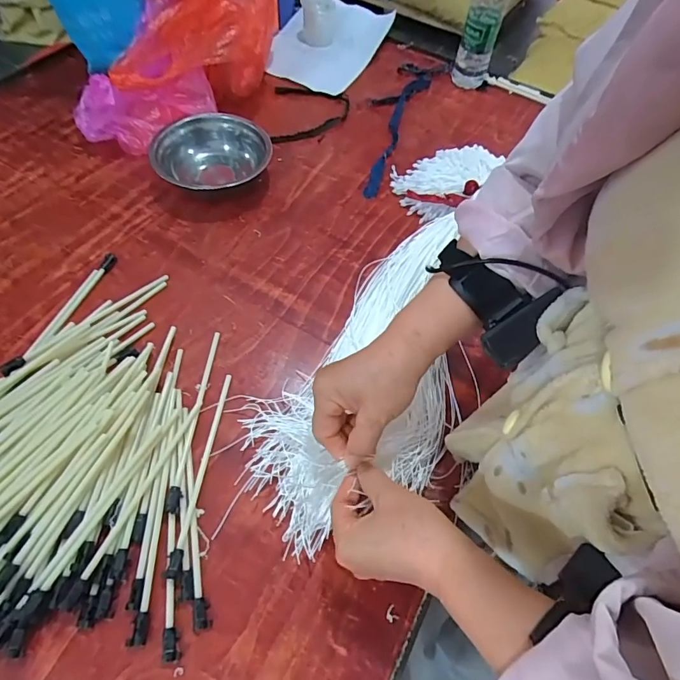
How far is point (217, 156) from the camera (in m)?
0.605
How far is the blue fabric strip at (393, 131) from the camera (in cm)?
73.0
